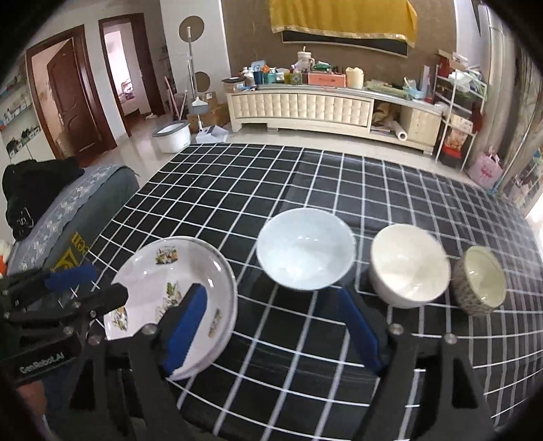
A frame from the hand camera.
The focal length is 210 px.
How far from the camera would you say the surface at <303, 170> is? 443 mm, roughly.
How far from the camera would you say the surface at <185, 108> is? 1845 mm, roughly.
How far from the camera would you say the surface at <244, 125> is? 1844 mm, roughly.
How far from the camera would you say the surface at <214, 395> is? 164 mm, roughly.
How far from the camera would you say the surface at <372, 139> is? 1521 mm, roughly.
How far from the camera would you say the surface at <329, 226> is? 267 mm, roughly.
